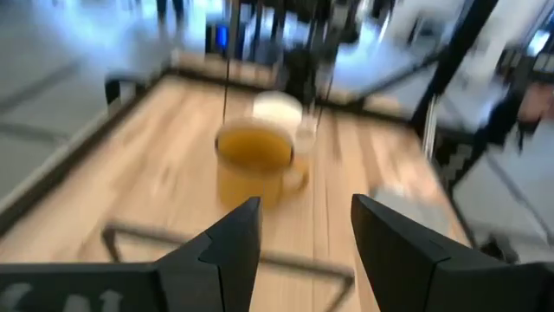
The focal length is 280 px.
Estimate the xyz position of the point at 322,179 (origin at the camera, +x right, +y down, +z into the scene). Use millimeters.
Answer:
(88, 44, 581)

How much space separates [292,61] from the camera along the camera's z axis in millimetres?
723

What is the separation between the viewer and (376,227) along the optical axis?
8.4 cm

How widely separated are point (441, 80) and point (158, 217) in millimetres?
825

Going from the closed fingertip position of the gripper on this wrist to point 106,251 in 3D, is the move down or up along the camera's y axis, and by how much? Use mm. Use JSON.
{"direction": "down", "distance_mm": 108}

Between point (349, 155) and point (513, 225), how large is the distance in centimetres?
164.3

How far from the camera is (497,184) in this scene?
1.969 m

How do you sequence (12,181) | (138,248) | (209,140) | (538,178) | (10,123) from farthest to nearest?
1. (538,178)
2. (10,123)
3. (12,181)
4. (209,140)
5. (138,248)

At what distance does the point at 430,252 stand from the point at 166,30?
348.3 cm

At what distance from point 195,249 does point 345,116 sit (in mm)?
787

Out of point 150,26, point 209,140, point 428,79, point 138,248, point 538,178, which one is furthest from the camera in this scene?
point 150,26

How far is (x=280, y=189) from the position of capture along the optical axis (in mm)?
435

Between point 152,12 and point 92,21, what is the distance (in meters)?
0.687

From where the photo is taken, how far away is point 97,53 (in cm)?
232.5

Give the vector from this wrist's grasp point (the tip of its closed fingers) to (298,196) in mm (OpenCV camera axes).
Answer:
(25, 51, 417)

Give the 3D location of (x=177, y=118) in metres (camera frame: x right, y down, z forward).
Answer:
(-0.236, -0.093, 0.642)

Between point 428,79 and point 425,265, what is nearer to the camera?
point 425,265

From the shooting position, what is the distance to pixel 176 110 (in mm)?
662

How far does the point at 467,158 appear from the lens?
2.835 feet

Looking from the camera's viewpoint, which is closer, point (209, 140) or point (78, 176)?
point (78, 176)

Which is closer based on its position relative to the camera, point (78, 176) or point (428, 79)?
point (78, 176)

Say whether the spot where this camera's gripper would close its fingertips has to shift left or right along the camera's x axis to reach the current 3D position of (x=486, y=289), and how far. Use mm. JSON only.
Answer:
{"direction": "right", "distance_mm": 24}

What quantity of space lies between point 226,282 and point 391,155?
70.7cm

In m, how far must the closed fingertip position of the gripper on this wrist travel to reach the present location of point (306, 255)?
0.350

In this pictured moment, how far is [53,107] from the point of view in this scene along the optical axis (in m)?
1.715

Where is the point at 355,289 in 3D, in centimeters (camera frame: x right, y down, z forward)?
(11.1, 19.0, 40.8)

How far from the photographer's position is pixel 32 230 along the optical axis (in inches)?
14.97
